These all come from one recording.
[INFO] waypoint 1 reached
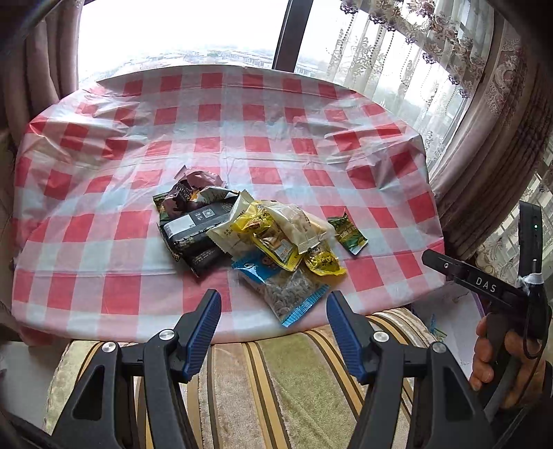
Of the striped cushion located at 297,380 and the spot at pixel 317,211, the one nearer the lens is the striped cushion located at 297,380.
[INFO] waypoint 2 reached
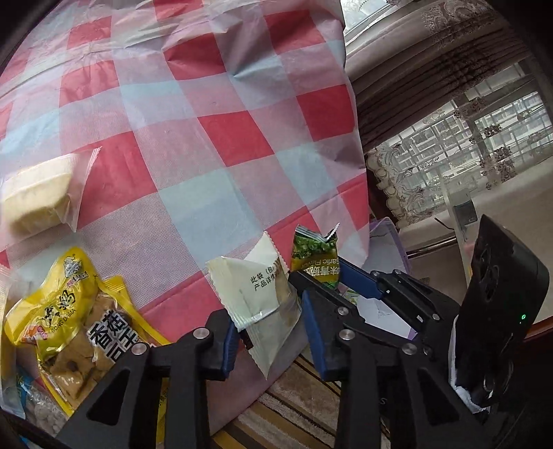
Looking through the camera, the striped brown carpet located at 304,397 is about 11.4 centimeters away.
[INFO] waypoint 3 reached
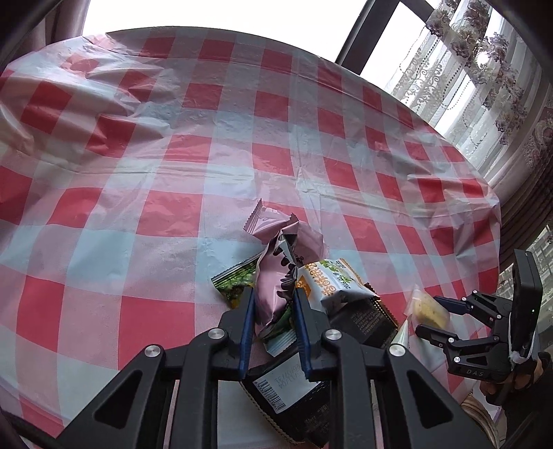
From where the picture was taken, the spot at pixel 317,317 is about 9.1 centimeters away.
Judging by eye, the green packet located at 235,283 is 14.8 centimeters from the camera.
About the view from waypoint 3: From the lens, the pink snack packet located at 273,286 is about 11.0 centimeters away.
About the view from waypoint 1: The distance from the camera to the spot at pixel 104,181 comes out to 30.7 centimeters.
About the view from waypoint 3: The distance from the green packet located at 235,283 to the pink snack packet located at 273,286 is 4.7 centimeters.
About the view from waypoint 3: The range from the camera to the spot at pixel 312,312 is 9.4 centimeters.
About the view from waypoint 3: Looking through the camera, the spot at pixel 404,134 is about 38.3 centimeters away.
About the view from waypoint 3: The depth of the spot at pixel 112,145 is 19.2 centimeters.
